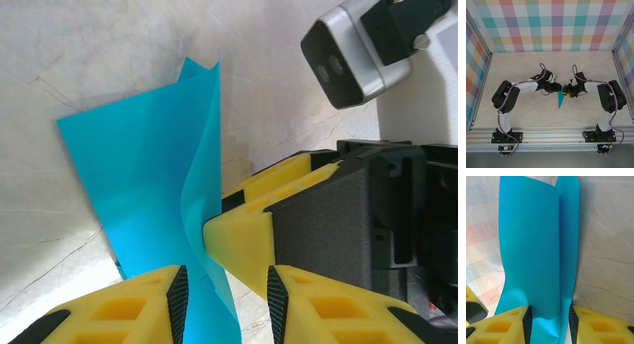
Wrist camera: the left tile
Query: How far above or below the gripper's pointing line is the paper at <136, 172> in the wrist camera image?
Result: Up: 0.020 meters
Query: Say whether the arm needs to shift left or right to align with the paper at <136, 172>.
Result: Left
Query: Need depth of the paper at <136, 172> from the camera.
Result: 0.120 meters
